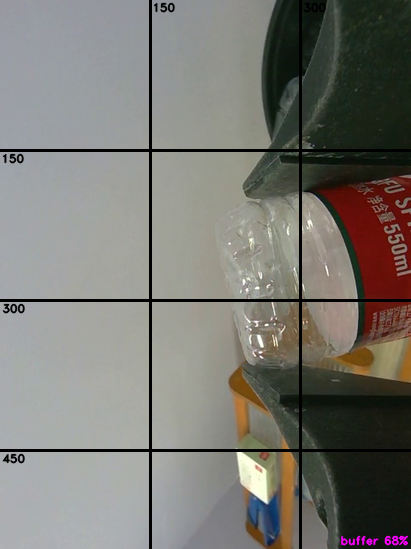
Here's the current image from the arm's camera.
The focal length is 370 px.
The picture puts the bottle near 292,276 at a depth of 116 mm.
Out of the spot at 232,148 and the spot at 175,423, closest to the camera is the spot at 232,148.
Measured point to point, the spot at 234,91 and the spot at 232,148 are 70 mm apart.
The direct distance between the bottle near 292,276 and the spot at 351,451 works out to 57 mm.
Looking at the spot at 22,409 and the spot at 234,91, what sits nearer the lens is the spot at 22,409.
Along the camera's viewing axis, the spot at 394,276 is 103 mm out.
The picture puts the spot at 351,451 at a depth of 69 mm.
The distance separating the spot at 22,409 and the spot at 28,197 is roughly 215 mm.
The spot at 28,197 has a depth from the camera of 315 mm.
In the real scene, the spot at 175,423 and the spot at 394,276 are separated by 564 mm, point to point.
